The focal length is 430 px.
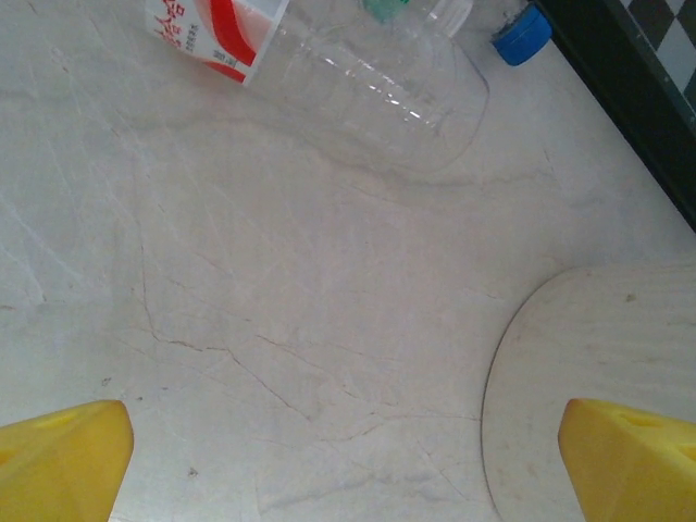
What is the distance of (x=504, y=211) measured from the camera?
0.290 metres

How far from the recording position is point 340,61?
7.92 inches

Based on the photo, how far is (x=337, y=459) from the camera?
0.767 ft

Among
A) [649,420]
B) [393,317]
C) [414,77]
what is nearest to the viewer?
[649,420]

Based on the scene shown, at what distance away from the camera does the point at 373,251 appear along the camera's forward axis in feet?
0.811

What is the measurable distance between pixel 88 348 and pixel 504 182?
0.263 meters

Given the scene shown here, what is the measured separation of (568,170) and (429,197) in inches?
5.13

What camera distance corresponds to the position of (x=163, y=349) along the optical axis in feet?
0.655

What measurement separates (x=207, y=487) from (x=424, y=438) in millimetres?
127

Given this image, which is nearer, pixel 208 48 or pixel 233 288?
pixel 208 48

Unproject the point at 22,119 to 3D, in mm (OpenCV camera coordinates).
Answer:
(-136, -61, 180)

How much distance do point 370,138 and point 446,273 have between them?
95mm

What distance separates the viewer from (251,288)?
0.218m

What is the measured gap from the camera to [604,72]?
1.036 ft

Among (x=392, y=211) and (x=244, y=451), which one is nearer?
(x=244, y=451)

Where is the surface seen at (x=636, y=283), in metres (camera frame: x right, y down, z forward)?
(0.157, 0.011, 0.226)

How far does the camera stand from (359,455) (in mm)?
239

